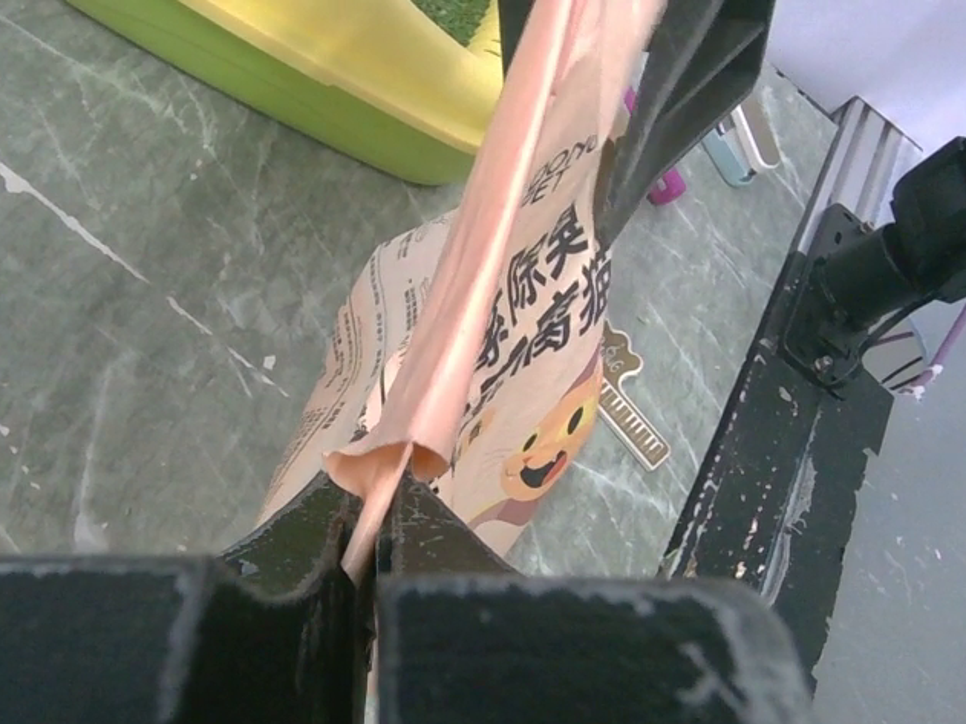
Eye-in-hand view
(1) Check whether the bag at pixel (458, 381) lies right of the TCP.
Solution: Yes.
